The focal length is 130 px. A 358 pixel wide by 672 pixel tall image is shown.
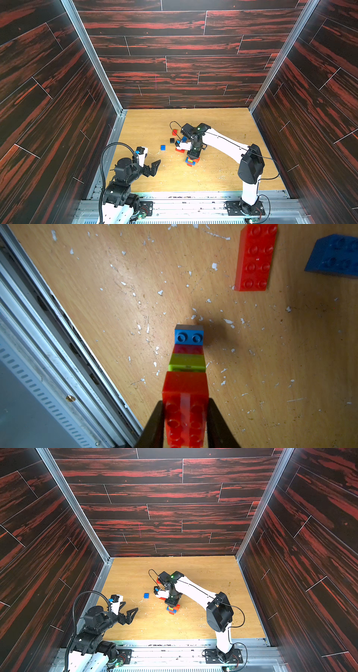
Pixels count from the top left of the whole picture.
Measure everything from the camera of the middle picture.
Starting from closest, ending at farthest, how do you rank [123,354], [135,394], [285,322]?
[285,322] → [123,354] → [135,394]

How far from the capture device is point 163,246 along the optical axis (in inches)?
6.22

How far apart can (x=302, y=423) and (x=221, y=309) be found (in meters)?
0.27

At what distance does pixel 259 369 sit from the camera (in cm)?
20.7

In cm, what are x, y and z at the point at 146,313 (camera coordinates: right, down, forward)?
(-5.2, -3.1, 18.9)

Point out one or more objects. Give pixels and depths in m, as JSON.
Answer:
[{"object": "blue brick", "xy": [188, 337], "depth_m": 0.136}, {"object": "oblong red brick", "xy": [184, 389], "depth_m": 0.082}, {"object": "metal rail", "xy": [57, 340], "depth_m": 0.219}]

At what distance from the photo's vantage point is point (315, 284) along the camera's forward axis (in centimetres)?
16.0

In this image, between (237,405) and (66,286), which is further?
(237,405)

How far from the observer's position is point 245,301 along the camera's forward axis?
173 mm

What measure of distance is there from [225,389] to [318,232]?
23.1cm

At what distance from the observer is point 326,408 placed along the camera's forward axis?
225 mm

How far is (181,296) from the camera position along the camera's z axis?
0.18 metres

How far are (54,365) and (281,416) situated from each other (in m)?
0.44

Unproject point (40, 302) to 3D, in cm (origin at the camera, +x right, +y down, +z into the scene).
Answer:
(-24.2, -5.1, 21.5)

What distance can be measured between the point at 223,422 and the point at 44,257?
0.911ft

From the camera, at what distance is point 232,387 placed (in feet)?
0.73

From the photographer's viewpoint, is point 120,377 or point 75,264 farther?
point 120,377

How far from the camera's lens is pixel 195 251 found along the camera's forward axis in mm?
157
